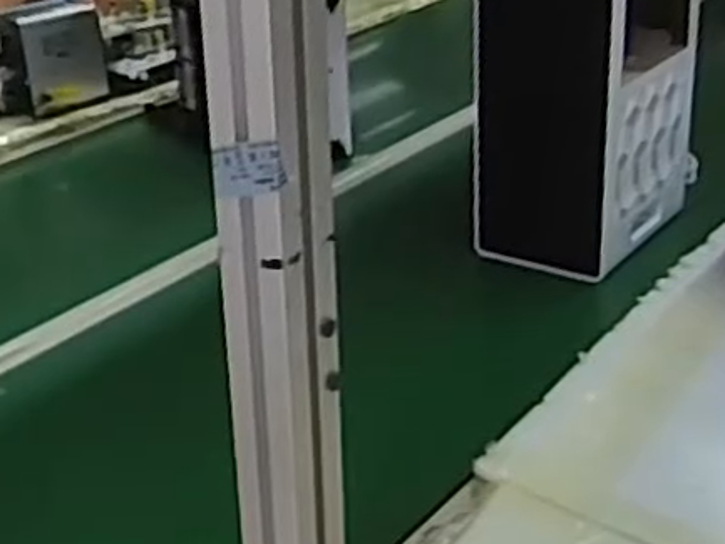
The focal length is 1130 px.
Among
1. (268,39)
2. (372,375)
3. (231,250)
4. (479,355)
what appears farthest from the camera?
(372,375)

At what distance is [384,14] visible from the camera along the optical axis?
212.2cm

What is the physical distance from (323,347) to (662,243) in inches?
27.49

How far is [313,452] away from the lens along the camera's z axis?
1.898 ft

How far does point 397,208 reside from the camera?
142.8 centimetres

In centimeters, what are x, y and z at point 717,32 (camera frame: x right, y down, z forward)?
(66.8, -45.3, 217.3)

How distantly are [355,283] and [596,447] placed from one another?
668 millimetres

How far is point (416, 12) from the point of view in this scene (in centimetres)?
206.9

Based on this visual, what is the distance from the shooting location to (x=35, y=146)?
4.918 ft

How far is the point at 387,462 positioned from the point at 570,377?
2.002 ft

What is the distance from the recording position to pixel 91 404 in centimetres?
94.5

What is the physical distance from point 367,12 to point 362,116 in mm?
209

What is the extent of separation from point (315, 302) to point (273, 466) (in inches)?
3.53

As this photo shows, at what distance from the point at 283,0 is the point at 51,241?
3.143ft

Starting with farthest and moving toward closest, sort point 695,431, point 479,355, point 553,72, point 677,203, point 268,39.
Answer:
point 479,355, point 677,203, point 553,72, point 695,431, point 268,39

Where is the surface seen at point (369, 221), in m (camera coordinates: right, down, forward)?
(0.008, -0.065, 1.460)

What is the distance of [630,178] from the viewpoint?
1.120m

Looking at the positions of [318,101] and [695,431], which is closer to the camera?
[318,101]

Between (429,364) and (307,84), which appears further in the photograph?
(429,364)

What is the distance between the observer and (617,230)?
112.4 centimetres

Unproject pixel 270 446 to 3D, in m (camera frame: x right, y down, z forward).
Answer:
(-0.047, 0.087, 0.568)

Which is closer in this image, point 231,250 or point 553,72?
point 231,250

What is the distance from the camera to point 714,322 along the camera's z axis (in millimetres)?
1036
